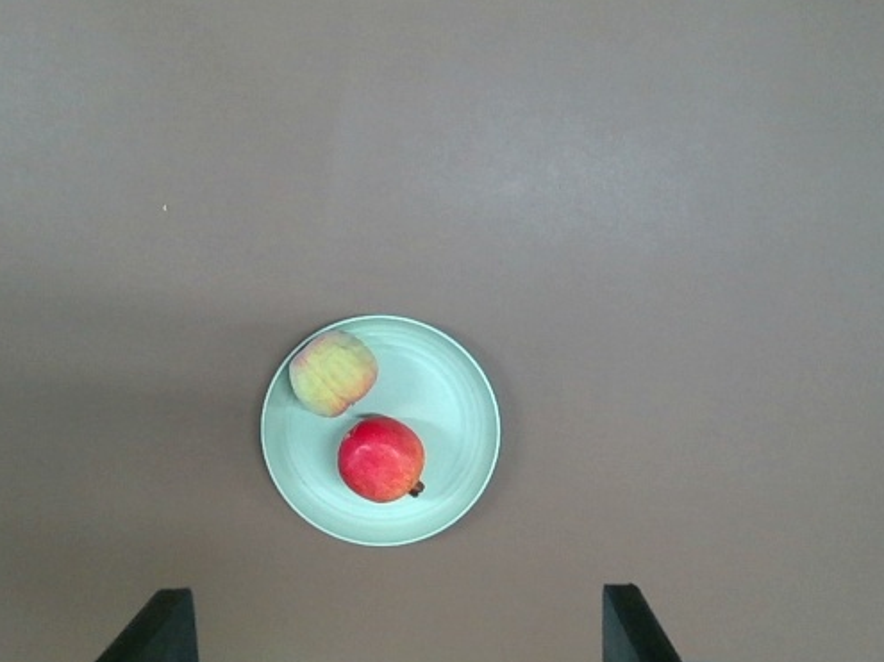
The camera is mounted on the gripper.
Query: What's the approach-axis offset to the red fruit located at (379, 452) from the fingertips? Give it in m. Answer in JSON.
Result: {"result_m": 0.435}
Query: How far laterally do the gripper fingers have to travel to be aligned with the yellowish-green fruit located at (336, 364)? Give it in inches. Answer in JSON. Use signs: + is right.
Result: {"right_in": -3.1}
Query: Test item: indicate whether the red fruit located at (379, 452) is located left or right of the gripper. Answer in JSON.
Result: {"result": "left"}
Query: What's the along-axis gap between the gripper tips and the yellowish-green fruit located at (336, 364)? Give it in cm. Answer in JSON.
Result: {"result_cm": 43.8}
